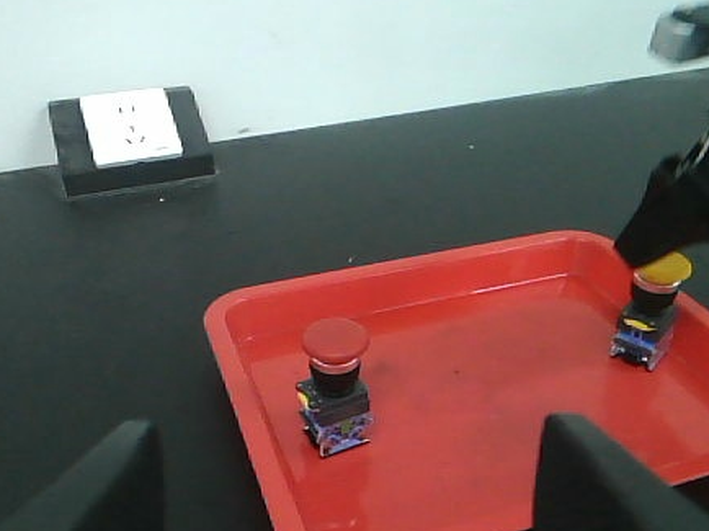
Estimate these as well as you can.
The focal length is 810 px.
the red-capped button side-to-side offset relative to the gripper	Left: 0.9 cm
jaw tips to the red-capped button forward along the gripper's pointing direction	30.4 cm
